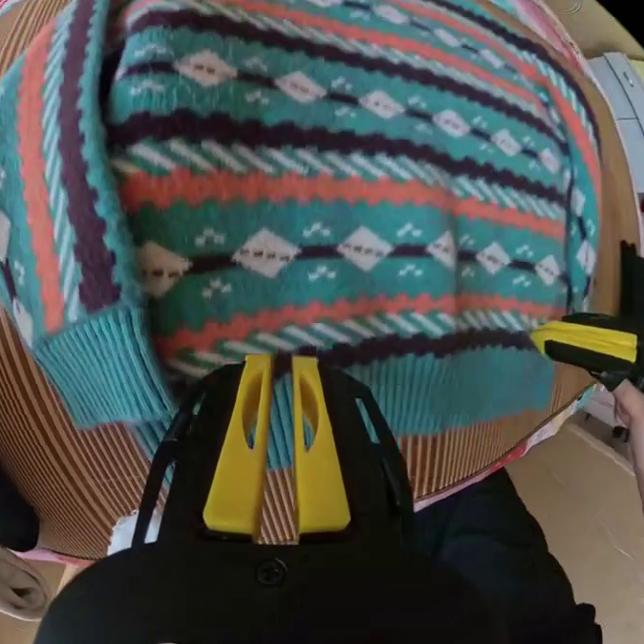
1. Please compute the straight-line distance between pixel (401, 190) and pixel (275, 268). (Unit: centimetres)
8.2 cm
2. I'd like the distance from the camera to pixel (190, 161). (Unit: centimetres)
10.5 cm
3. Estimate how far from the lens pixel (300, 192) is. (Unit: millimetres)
125 mm
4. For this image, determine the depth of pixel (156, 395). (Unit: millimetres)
113 mm
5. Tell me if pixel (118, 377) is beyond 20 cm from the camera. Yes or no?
no
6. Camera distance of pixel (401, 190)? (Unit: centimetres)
13.9 cm
